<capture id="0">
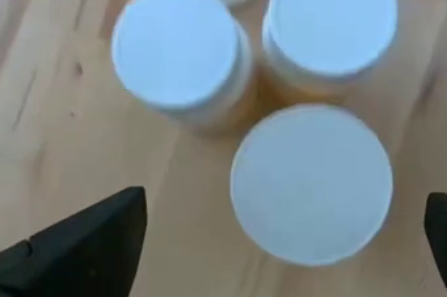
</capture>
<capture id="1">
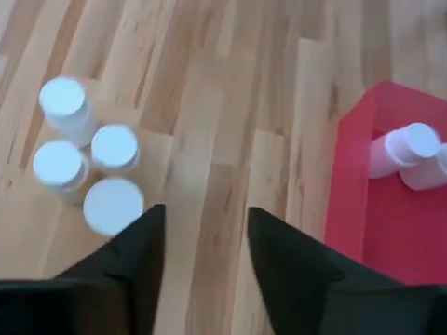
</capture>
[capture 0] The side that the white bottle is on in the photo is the right.
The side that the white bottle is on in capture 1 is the right.
